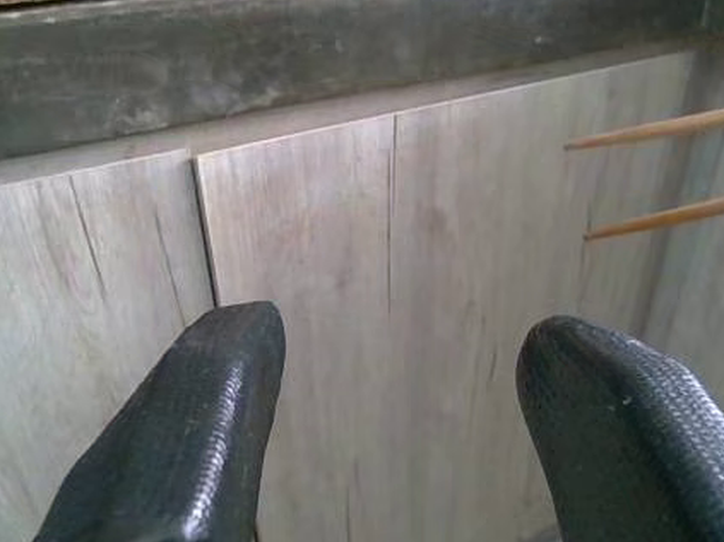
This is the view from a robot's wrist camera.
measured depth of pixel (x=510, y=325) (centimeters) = 69
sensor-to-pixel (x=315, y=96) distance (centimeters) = 47
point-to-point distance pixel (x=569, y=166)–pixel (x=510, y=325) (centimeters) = 17
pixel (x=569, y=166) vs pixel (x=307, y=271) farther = pixel (x=569, y=166)
